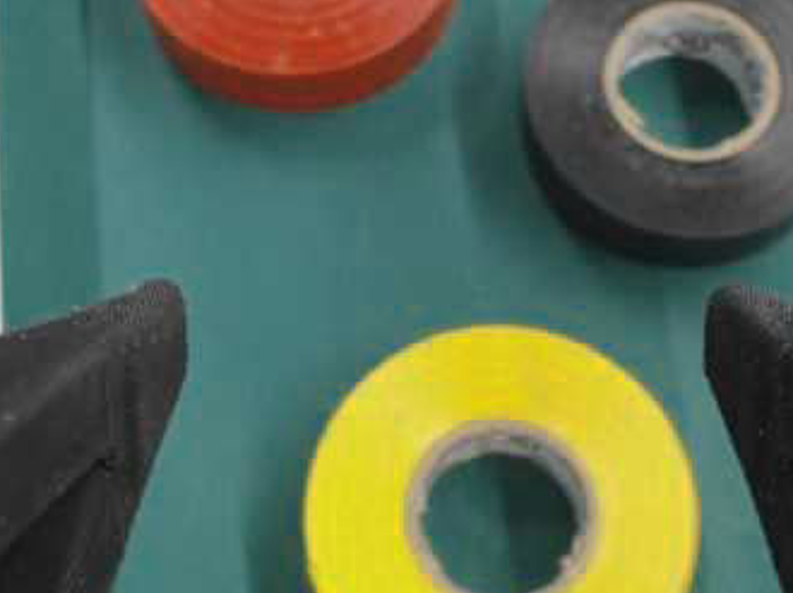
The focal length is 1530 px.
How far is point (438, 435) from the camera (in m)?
0.292
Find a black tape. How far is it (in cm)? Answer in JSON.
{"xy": [638, 200], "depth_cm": 30.9}
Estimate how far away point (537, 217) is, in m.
0.327
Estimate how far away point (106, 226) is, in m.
0.325
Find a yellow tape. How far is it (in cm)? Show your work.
Location: (472, 392)
Opposite edges: (306, 524), (698, 524)
Apparent span = 698 - 306 = 392 px
Physical span ≈ 7.3 cm
Distance from the camera = focal length * physical span / apparent span = 1530 * 7.3 / 392 = 28.5 cm
